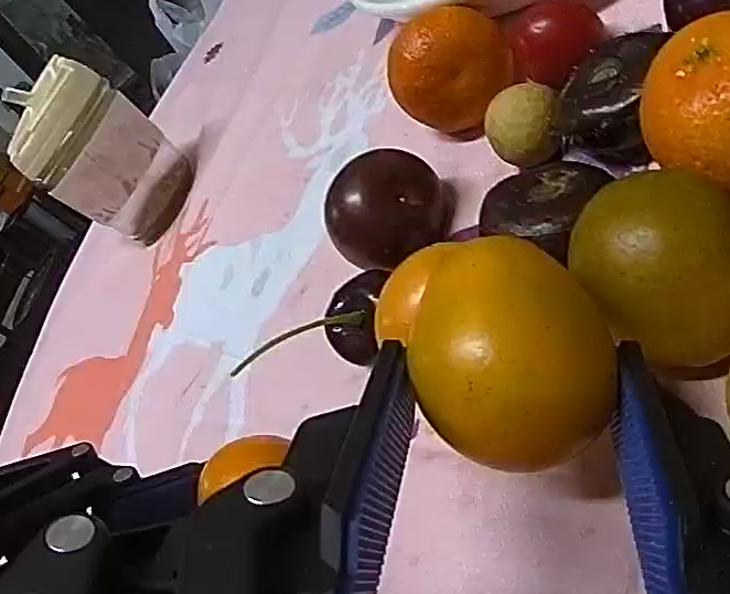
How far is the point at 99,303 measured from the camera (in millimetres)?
455

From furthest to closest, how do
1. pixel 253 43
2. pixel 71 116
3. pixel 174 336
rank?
1. pixel 253 43
2. pixel 71 116
3. pixel 174 336

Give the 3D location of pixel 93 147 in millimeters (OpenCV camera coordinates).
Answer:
(-171, -84, 388)

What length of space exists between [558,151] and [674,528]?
14.4 cm

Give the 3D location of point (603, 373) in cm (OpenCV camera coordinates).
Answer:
(3.9, 1.3, 10.7)

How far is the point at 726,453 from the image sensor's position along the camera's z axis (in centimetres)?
8.1

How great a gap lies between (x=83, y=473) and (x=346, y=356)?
0.098 meters

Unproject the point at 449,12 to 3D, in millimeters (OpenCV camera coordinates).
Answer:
(26, -95, 213)

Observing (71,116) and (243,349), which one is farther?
(71,116)

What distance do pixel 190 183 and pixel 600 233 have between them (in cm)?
36.2

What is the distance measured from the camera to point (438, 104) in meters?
0.221

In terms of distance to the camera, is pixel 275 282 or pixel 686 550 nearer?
pixel 686 550

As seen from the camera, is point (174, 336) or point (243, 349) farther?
point (174, 336)

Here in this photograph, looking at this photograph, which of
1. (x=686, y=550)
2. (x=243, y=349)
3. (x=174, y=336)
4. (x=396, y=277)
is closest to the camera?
(x=686, y=550)

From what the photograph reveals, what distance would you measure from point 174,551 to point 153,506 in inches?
4.45

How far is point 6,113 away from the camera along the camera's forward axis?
209.9cm

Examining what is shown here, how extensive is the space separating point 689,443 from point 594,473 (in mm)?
52

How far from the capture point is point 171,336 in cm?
33.0

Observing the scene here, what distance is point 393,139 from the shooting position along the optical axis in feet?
0.883

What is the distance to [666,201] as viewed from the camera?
116mm

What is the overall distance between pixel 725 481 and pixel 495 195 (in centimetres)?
10.4

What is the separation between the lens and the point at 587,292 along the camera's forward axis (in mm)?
114

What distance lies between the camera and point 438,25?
21.3 cm
